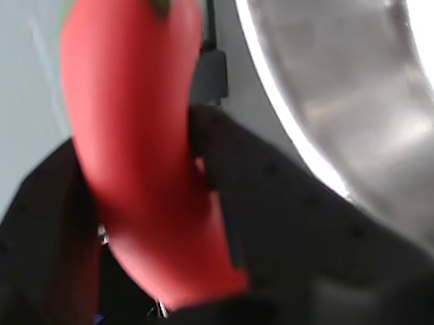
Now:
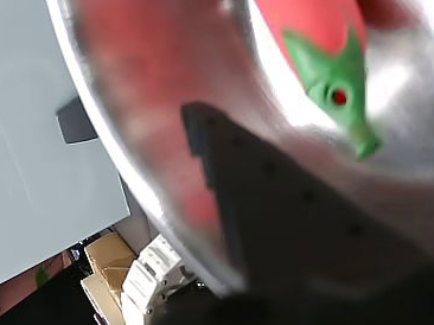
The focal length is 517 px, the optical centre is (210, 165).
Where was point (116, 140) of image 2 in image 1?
[290, 110]
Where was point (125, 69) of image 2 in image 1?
[299, 43]
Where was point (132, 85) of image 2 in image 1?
[304, 59]
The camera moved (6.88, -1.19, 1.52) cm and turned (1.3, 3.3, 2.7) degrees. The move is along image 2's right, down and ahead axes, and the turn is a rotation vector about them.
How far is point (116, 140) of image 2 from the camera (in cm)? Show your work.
Same point in image 1: (290, 110)
Lens distortion: small
With the camera's turn undone = (290, 110) rotated by (-1.3, -3.3, -2.7) degrees = (257, 119)
Shift in x = 257 - 116 = 141 px
Pixels from centre = 257 - 210 = 47 px
Depth = (focal length × move right - pixels from centre × move ahead) / shift = (517 × 6.88 - 47 × 1.52) / 141 = (3556.96 - 71.44) / 141 = 3485.52 / 141 = 24.7 cm
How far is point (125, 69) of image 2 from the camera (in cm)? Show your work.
Same point in image 1: (299, 43)
Lens distortion: too large to triangulate
Depth by eye ≈ 24.2 cm
